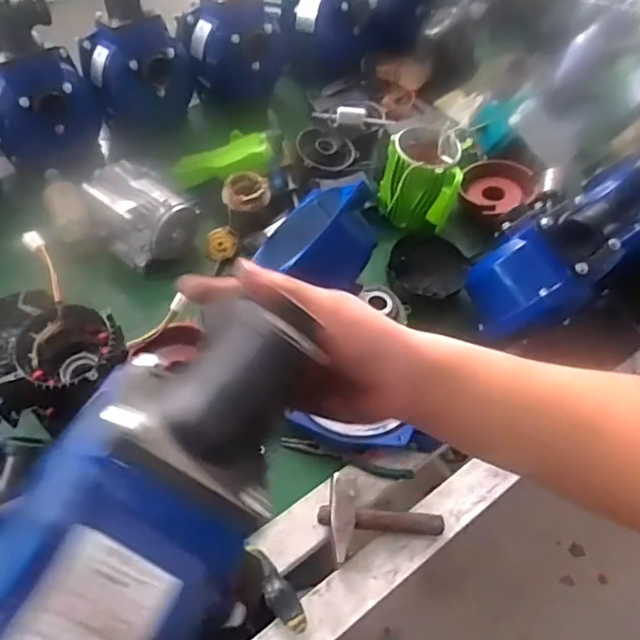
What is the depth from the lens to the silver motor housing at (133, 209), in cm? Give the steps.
Edges: (90, 176), (187, 257)
Real span across the view ≈ 22.7 cm
Span in pixels = √((187 - 90)² + (257 - 176)²) = 126 px
Focal length ≈ 560 px
Depth = focal length · real span / span in pixels = 560 · 22.7 / 126 = 100.9 cm
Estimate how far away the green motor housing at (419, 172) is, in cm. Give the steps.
Edges: (419, 124), (419, 232)
Real span across the view ≈ 20.6 cm
Span in pixels = 232 - 124 = 108 px
Depth = focal length · real span / span in pixels = 560 · 20.6 / 108 = 106.8 cm
